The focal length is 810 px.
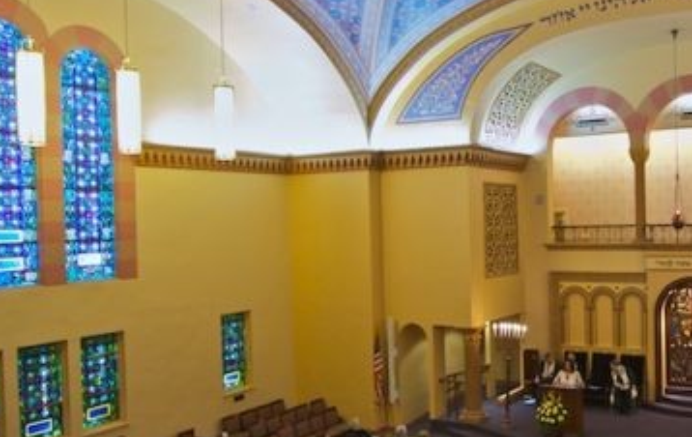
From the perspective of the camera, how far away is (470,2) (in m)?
13.8

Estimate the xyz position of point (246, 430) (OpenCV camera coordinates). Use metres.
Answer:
(-1.67, 3.76, 14.82)

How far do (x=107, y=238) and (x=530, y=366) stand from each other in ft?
28.1

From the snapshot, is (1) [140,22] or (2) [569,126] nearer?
(1) [140,22]

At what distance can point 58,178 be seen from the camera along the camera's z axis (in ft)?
43.0

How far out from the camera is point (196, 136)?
14995 mm

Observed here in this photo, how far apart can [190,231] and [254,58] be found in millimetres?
3368

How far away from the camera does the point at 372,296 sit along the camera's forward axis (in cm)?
1555

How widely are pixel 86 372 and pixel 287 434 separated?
3.51 meters

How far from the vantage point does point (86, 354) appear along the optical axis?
44.0 ft

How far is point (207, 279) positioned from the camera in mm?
15028

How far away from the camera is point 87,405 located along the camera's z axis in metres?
13.3

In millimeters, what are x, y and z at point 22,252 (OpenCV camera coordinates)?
(-4517, 505, 12773)

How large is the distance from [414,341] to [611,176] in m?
5.39

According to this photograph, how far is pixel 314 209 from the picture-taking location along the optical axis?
16.4 metres

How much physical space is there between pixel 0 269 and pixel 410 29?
741 cm

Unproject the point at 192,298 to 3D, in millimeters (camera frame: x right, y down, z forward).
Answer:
(-2547, 1401, 14728)

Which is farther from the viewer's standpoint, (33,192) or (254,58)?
(254,58)

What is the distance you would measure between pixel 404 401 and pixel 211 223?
198 inches

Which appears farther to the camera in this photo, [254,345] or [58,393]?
[254,345]

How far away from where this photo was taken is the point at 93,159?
45.2 ft
